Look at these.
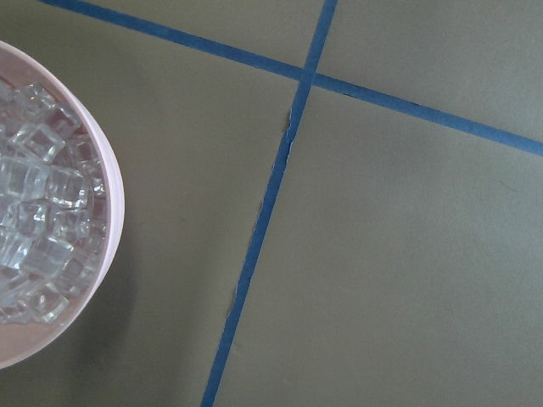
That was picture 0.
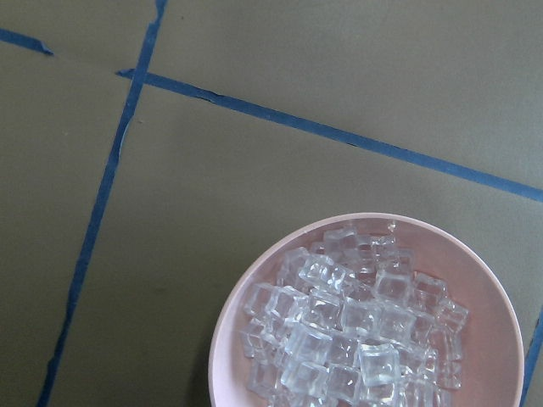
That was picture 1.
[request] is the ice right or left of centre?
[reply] Right
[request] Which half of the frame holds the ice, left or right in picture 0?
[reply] Left
